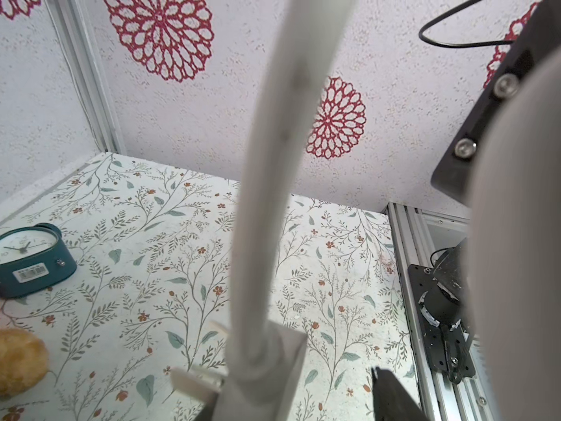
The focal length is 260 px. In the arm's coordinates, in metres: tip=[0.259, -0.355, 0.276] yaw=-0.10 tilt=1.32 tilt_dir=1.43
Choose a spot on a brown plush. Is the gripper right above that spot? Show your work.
Brown plush: pixel (2, 358)
Going straight down, the gripper lands: below the picture
Offset right in the picture ≈ -0.293 m
Offset up in the picture ≈ 0.085 m
Picture right, in the arm's axes = (cos(yaw), sin(yaw)) = (cos(-0.10), sin(-0.10)) = (0.995, -0.100)
Picture up, in the arm's axes = (-sin(yaw), cos(yaw)) = (0.100, 0.995)
Move = offset right × picture right + offset up × picture up = -0.293 × (0.995, -0.100) + 0.085 × (0.100, 0.995) = (-0.283, 0.114) m
Target = tip + move = (0.259, -0.355) + (-0.283, 0.114) = (-0.024, -0.241) m
Distance to move = √((-0.283)² + 0.114²) = 0.305 m
Lined up (within 0.02 m)? 0.305 ≥ 0.02, so no
